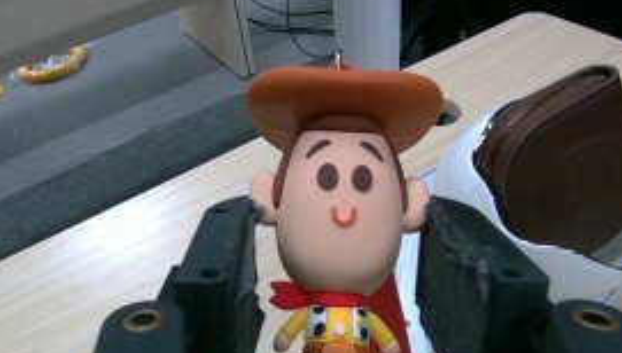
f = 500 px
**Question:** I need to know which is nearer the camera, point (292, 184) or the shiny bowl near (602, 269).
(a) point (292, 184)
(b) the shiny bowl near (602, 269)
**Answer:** a

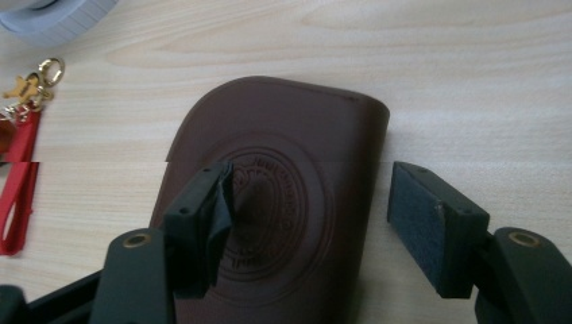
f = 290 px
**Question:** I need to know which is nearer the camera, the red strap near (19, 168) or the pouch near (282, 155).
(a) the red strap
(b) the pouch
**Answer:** b

